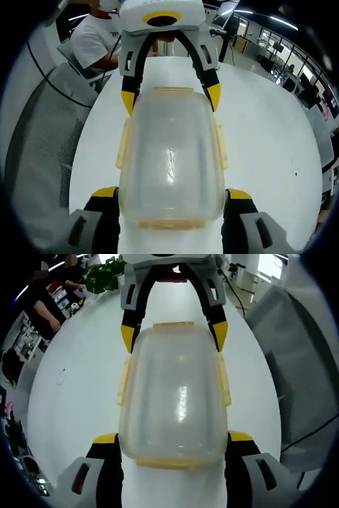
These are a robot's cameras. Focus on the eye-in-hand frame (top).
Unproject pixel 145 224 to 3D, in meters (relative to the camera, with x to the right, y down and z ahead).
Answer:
(-0.022, 0.080, 0.074)

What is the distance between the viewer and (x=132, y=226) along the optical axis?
0.13 m

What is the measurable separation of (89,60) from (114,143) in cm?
54.6

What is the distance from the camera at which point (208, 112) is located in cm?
12.9

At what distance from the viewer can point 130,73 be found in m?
0.12

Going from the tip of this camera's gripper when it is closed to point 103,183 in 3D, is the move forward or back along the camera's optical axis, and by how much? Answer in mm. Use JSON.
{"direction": "forward", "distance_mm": 31}

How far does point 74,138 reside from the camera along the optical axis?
0.21 metres

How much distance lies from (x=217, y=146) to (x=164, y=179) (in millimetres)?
64

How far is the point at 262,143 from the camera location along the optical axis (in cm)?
20.2

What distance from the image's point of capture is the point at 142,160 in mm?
96

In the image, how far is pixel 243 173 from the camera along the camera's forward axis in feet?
0.56

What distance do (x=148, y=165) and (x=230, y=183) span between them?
0.509 feet

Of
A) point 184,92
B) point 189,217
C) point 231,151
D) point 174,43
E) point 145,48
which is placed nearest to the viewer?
point 189,217

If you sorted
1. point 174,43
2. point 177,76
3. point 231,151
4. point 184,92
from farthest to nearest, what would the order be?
point 174,43
point 177,76
point 231,151
point 184,92

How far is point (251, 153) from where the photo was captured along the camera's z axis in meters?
0.19

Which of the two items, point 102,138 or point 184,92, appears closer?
point 184,92

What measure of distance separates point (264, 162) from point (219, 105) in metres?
0.18

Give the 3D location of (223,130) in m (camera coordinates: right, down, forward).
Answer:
(0.112, -0.009, 0.215)

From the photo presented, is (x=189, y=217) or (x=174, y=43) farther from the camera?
(x=174, y=43)

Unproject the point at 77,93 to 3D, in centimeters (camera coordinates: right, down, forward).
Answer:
(-25.0, -11.3, 21.2)

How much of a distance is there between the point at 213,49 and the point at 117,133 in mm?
217

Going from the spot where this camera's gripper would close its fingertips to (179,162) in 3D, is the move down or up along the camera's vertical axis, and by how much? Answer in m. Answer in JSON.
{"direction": "up", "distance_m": 0.031}

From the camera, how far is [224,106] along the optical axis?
25.0cm

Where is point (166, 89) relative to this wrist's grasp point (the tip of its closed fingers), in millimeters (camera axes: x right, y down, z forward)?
(-15, -121, 23)

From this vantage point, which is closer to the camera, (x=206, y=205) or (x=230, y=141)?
(x=206, y=205)

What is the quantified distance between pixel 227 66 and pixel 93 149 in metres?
0.57

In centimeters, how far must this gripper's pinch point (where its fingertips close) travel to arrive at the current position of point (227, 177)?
10.1
